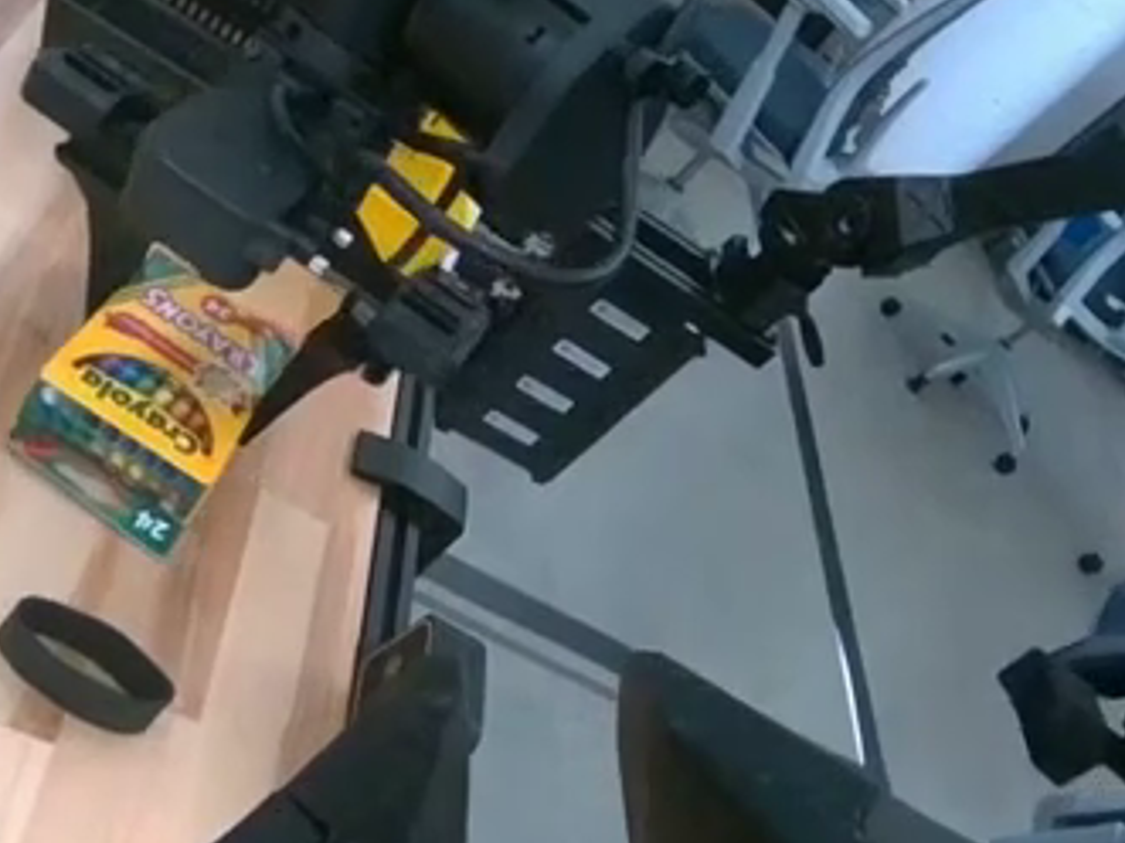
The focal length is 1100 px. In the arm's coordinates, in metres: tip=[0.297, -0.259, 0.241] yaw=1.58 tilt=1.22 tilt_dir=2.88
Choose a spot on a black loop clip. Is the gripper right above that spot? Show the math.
Black loop clip: at (90, 664)
Spot straight below the gripper: below the image
Error right in the image: about 0.009 m
Error up in the image: about 0.153 m
Image right, in the arm's axes = (cos(yaw), sin(yaw)) = (cos(1.58), sin(1.58)) = (-0.009, 1.000)
Image up, in the arm's axes = (-sin(yaw), cos(yaw)) = (-1.000, -0.009)
Move = error right * image right + error up * image up = 0.009 * (-0.009, 1.000) + 0.153 * (-1.000, -0.009) = (-0.153, 0.008) m
New position = tip + move = (0.297, -0.259) + (-0.153, 0.008) = (0.144, -0.251) m
Distance to move = sqrt((-0.153)^2 + 0.008^2) = 0.153 m
Lined up (within 0.02 m)? 0.153 >= 0.02, so no
